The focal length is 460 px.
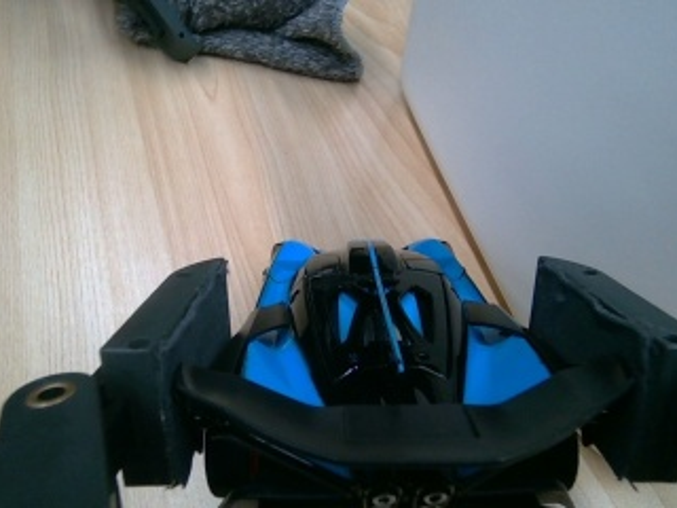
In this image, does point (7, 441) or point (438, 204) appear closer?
point (7, 441)

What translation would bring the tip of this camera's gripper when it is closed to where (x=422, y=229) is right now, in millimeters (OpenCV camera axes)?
(32, -19, 117)

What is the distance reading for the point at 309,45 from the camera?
10.52 inches

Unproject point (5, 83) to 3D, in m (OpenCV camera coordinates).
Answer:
(-0.187, -0.096, 0.257)

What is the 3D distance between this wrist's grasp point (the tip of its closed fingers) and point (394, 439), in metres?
0.055

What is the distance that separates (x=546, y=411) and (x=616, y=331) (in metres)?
0.021

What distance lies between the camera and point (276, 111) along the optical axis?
26.4 cm

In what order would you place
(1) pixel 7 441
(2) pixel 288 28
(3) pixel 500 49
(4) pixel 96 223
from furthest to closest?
(2) pixel 288 28
(4) pixel 96 223
(3) pixel 500 49
(1) pixel 7 441

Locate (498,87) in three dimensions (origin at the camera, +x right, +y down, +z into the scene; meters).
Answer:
(0.066, -0.069, 0.189)

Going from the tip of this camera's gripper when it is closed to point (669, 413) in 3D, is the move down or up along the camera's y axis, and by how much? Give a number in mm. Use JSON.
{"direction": "down", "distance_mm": 17}

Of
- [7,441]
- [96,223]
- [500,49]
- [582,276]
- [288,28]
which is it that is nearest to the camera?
[7,441]

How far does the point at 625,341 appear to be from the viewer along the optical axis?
0.072 metres

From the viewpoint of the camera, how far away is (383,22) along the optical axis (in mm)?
318

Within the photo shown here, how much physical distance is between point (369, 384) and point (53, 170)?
0.215 metres

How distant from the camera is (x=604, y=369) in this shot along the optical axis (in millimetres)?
72

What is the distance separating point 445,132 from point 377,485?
20.2cm

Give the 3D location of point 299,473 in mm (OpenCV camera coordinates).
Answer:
(-6, 31, 65)

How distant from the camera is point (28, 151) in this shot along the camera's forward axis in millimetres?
234

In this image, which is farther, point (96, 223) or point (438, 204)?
point (438, 204)

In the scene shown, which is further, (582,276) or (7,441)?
(582,276)

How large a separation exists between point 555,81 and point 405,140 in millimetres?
108

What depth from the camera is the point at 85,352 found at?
0.184 metres

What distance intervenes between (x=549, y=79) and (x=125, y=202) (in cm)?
19.2

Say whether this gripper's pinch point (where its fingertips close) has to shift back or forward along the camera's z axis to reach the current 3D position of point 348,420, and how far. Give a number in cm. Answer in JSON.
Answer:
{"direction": "back", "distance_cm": 4.9}

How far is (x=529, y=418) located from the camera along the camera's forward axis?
6.3cm

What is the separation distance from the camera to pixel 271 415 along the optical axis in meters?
0.064

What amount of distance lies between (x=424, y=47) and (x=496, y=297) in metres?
0.133
